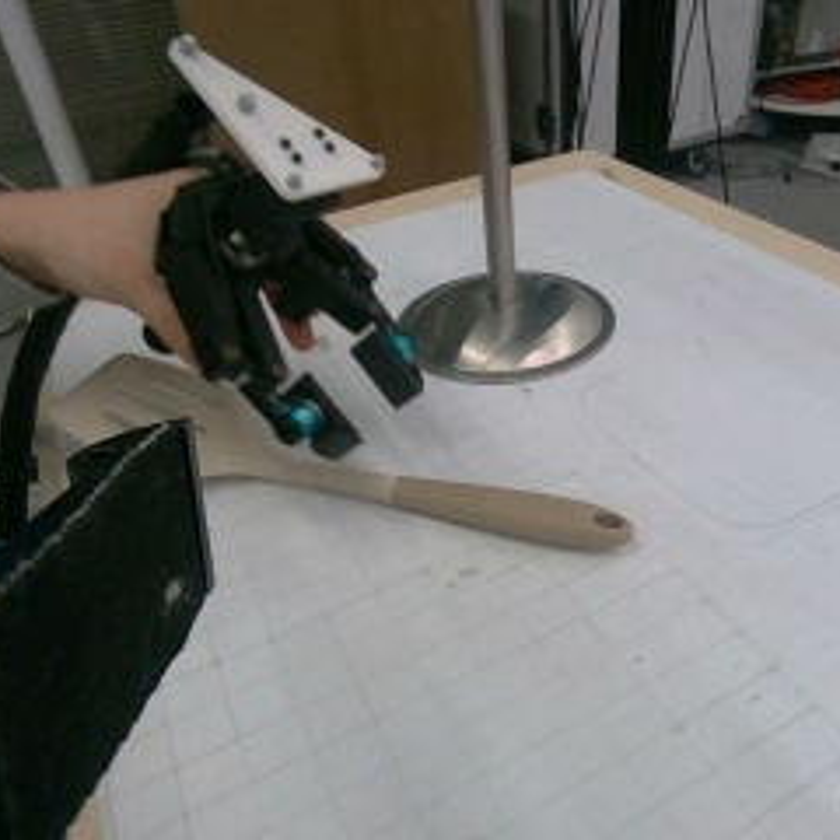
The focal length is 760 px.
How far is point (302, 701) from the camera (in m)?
0.293
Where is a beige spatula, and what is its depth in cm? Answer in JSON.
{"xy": [141, 393], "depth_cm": 42.8}
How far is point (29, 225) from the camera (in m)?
0.344
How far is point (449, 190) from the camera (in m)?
0.740
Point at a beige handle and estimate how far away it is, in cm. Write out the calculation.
Position in the image: (551, 519)
Endpoints: (393, 488), (630, 535)
Size in the image = √((630 - 393)² + (535 - 488)²) = 242 px
True size ≈ 11.6 cm
Depth = focal length · true size / size in the image = 760 · 11.6 / 242 = 36.4 cm
